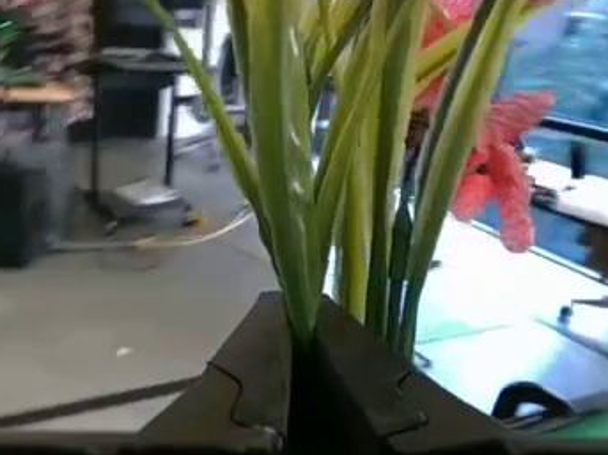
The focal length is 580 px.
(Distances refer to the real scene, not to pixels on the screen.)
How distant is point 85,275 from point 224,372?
9.253 feet

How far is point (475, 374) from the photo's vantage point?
8.282 feet

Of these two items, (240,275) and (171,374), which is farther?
(240,275)

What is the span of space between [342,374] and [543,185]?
2543mm

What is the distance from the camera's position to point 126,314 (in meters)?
2.426

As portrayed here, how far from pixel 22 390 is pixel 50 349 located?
0.260 metres

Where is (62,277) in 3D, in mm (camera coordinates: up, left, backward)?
(-237, 1149, -2617)

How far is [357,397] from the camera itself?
0.226 ft

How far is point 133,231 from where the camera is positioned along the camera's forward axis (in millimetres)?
3264

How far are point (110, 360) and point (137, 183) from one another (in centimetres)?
187.9

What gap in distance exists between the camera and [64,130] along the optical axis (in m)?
2.693

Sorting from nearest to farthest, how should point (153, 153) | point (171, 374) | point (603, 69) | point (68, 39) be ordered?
point (171, 374)
point (68, 39)
point (603, 69)
point (153, 153)

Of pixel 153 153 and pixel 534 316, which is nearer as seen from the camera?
pixel 534 316

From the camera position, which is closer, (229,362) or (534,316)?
(229,362)

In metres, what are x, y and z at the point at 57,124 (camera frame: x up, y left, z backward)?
(0.502, 1.202, -2.679)

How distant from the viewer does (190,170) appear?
471.9cm

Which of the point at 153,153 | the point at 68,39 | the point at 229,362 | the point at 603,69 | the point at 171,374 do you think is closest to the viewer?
the point at 229,362

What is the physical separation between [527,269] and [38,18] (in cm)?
326.6

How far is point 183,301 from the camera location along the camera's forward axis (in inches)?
103.43

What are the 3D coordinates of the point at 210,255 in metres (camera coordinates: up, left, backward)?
(-0.159, 0.530, -3.170)

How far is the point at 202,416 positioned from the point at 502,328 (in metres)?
3.144

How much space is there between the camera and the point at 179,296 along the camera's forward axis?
8.778ft

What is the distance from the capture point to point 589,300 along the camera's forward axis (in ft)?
11.066
